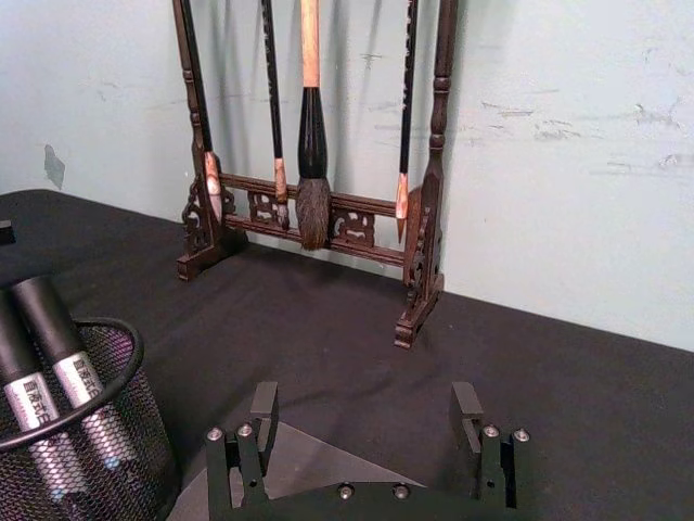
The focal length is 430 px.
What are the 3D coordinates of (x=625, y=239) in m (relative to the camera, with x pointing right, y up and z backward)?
(0.220, 0.017, -0.332)

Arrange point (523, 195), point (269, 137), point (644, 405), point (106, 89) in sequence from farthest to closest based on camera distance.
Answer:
point (106, 89) > point (269, 137) > point (523, 195) > point (644, 405)

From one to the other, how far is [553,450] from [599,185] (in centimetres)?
19.8

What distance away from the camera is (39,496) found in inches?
7.04

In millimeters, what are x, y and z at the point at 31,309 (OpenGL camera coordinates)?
(-159, -25, -215)

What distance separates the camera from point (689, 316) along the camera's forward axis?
332 millimetres

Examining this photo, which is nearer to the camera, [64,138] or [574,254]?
[574,254]

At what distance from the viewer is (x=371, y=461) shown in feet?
0.86

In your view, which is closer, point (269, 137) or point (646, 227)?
point (646, 227)

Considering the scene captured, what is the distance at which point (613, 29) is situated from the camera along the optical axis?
28.3 cm

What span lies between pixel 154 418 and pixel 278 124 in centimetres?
25.3

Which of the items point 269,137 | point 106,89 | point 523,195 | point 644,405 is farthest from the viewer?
point 106,89

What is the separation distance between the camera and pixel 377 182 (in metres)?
0.42

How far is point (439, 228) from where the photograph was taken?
37.4 cm

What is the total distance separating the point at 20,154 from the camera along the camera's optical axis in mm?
775

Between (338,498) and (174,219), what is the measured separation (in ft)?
1.91

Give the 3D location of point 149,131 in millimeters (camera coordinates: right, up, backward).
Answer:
(-263, 174, -573)

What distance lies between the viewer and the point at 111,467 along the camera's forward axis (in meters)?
0.20

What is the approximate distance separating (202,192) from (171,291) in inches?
4.31

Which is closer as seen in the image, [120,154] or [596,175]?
[596,175]

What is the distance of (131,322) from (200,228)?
0.12 meters

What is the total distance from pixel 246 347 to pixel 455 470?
19.1 centimetres

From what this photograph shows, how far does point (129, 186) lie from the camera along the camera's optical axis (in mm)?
643
